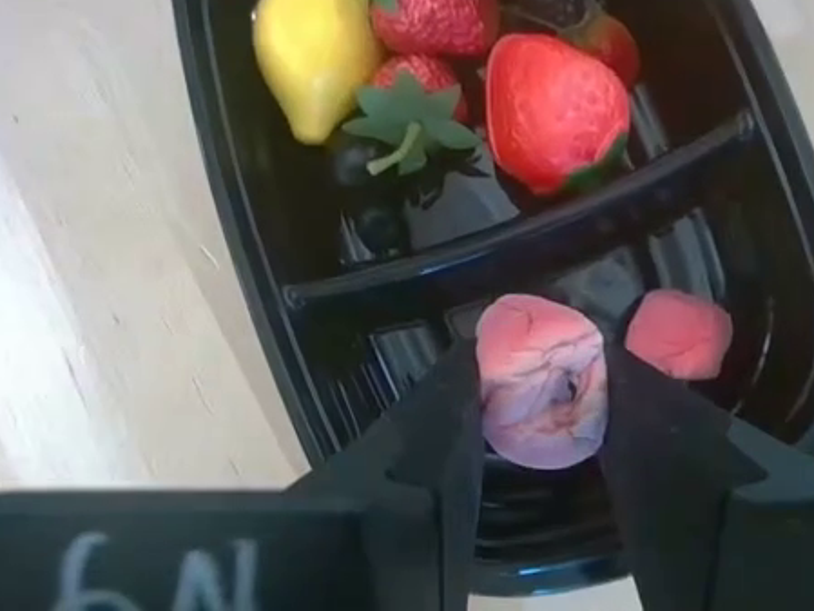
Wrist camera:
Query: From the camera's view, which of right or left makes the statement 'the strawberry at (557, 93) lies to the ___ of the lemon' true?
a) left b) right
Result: b
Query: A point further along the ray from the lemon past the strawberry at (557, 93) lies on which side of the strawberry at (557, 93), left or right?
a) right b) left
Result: a
